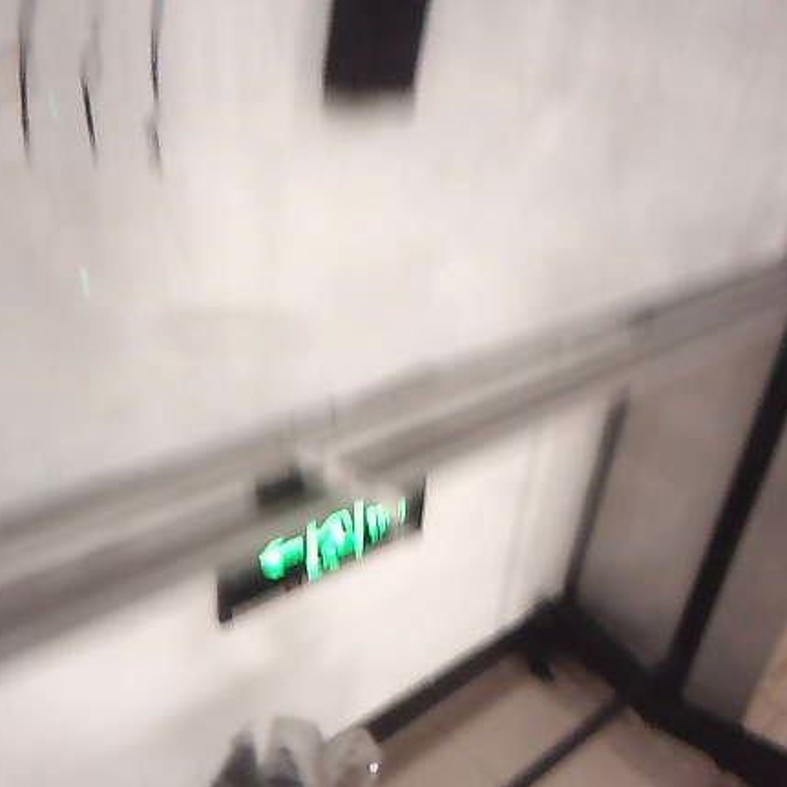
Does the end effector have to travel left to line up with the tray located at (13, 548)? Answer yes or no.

yes

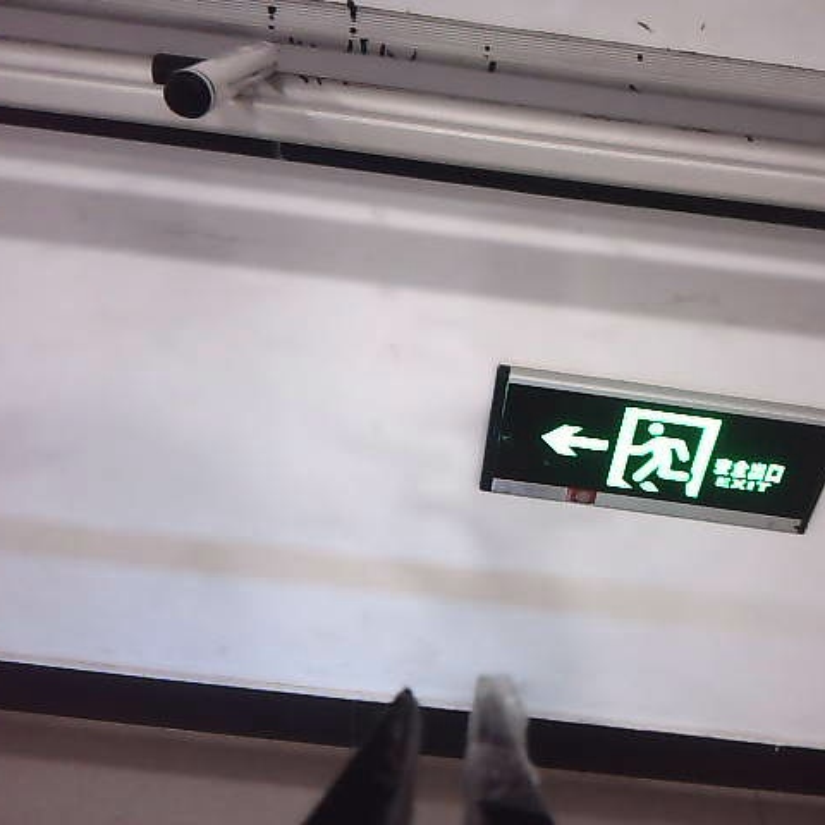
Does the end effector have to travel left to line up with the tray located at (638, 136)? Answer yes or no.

no

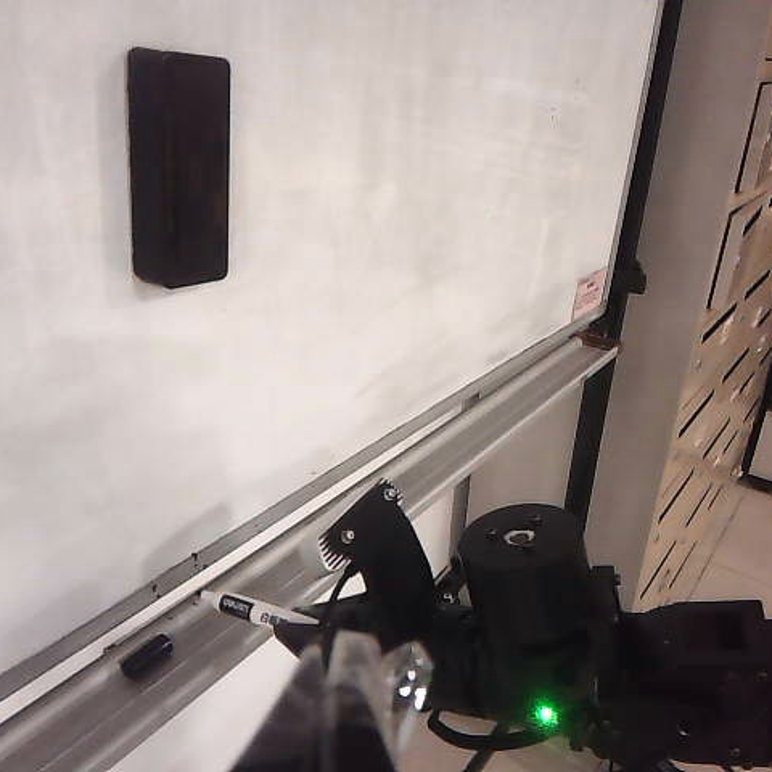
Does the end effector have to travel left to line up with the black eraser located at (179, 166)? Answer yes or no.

yes

